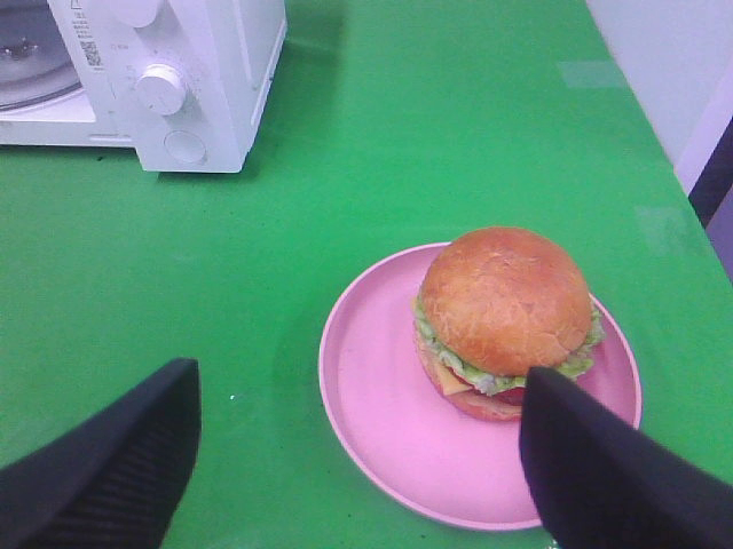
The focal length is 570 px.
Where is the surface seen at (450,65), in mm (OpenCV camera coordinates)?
(94, -213, 650)

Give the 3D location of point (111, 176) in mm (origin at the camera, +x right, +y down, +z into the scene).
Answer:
(-236, -71, 531)

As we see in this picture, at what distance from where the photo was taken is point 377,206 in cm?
50.4

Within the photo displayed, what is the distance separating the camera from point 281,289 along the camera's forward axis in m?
0.443

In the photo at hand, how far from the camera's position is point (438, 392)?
35.8cm

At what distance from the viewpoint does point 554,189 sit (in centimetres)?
50.9

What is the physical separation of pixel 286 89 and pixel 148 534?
0.585 meters

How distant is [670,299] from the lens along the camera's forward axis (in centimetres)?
42.4

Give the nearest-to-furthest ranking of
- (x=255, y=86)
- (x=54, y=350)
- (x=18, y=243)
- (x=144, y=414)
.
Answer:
(x=144, y=414), (x=54, y=350), (x=18, y=243), (x=255, y=86)

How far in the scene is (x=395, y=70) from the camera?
25.55 inches

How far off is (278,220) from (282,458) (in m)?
0.211

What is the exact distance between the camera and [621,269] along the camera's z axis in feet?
1.461

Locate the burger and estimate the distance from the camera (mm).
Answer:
[504,302], 301 mm

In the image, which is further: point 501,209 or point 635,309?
point 501,209

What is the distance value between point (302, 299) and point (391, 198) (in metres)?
0.132

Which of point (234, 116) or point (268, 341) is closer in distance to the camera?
point (268, 341)

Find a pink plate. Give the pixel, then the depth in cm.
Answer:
[378, 400], 35.9 cm

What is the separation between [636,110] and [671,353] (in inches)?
11.32

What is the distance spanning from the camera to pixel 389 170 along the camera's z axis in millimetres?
535
